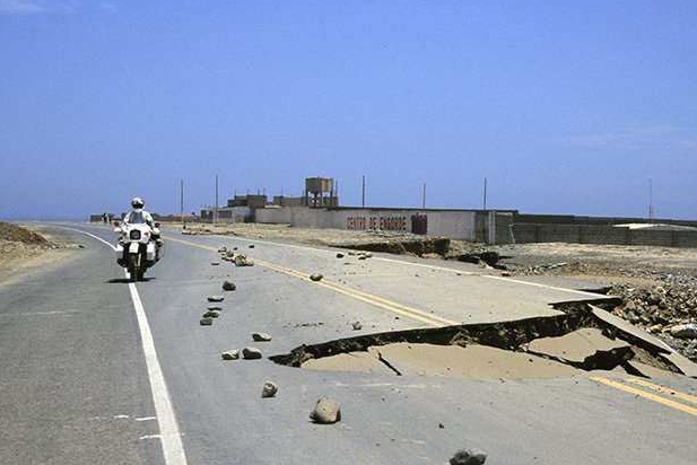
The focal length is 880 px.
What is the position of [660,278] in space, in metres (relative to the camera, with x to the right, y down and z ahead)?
(8.93, 1.31, 24.79)

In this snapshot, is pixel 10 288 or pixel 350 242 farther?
pixel 350 242

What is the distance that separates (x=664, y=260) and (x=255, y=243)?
16.8 m

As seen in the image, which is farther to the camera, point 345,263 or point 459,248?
point 459,248

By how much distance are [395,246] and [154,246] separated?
2016cm

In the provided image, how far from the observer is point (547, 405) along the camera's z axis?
811 cm

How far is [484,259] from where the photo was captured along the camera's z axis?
3472 cm

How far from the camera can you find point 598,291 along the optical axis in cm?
1744

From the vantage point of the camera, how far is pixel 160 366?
9523 millimetres

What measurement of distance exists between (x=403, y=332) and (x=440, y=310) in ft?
7.87

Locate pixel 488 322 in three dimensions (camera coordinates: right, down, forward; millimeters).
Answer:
(2073, 1330, 12913)

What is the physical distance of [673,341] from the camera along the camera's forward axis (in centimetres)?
1483

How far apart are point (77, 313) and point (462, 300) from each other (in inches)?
257

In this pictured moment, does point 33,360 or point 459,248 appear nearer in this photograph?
point 33,360

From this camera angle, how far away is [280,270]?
2282cm

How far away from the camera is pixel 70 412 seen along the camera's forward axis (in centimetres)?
695

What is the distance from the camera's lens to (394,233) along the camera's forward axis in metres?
53.7

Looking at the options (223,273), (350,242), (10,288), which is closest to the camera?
(10,288)

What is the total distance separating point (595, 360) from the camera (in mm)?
11796

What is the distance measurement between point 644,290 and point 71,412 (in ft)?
47.9

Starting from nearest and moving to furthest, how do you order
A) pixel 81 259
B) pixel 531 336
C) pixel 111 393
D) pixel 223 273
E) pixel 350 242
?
pixel 111 393 < pixel 531 336 < pixel 223 273 < pixel 81 259 < pixel 350 242

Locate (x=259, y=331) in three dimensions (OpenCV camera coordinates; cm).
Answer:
(-127, 140, 1255)

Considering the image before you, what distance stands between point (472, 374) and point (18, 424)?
5585 mm
